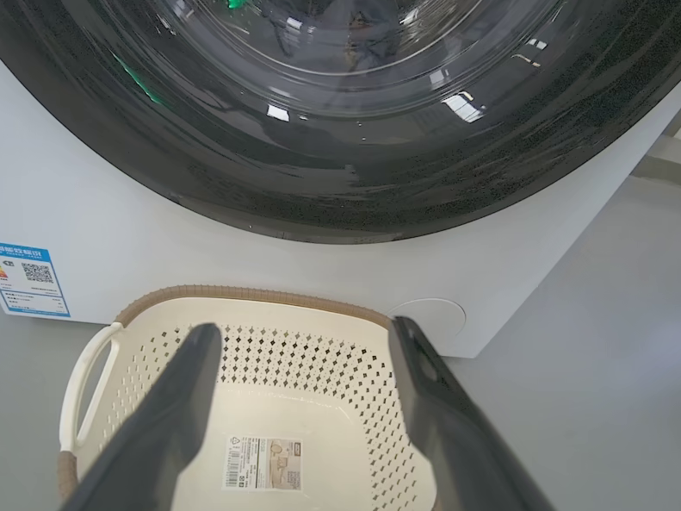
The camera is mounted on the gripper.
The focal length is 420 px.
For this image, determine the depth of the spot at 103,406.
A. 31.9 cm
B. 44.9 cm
A
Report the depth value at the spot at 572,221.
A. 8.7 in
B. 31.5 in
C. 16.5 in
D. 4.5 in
C
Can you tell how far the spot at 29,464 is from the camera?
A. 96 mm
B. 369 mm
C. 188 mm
B
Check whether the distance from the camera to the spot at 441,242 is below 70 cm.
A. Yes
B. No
A
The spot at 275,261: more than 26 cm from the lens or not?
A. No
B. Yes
B
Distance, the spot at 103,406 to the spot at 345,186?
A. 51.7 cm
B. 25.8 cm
B
